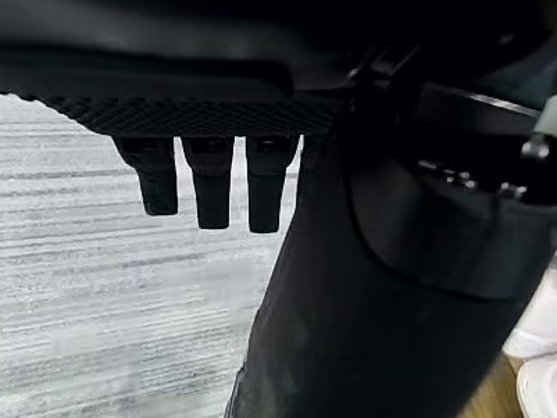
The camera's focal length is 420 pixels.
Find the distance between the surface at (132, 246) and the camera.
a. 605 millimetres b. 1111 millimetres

a

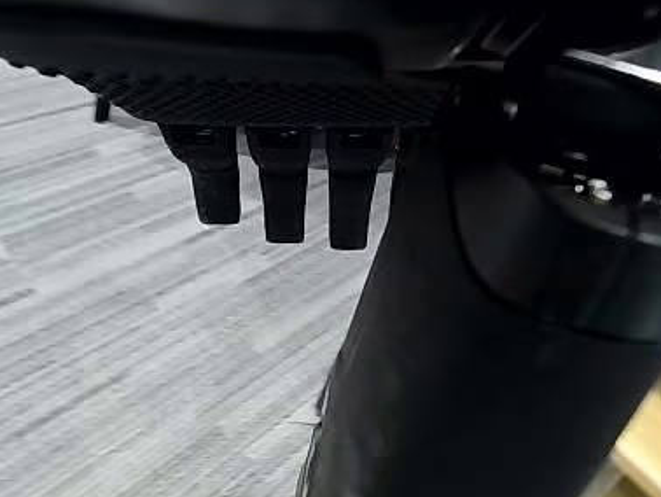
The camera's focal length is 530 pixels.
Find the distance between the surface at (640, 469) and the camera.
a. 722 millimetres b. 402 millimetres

b

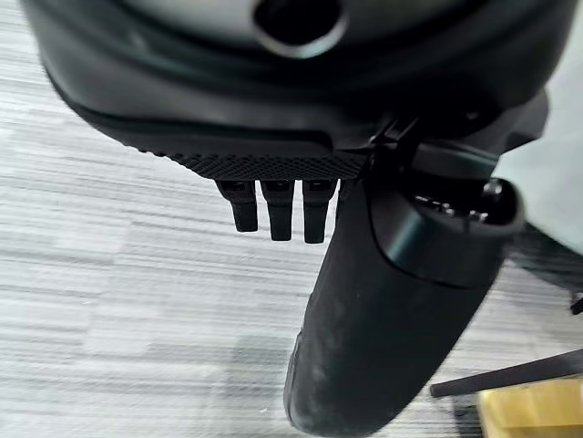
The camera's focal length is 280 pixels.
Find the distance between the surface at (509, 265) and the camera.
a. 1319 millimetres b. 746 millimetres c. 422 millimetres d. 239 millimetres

b

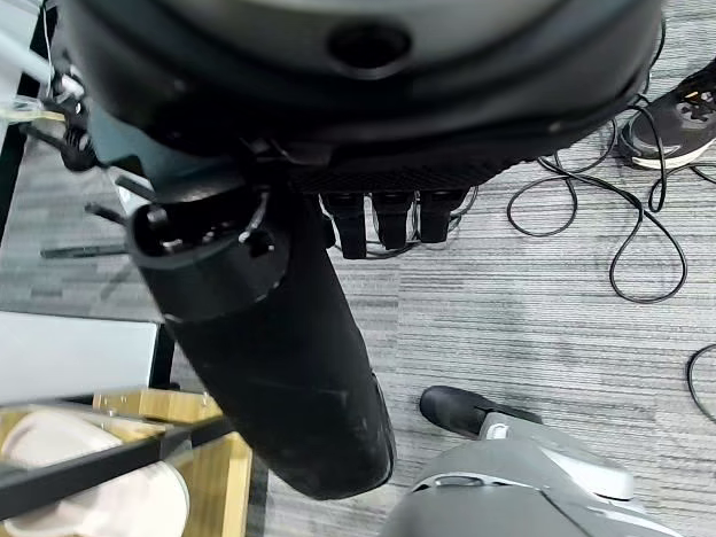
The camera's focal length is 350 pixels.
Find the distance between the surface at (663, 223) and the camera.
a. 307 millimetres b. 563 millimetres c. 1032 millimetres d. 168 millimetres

b

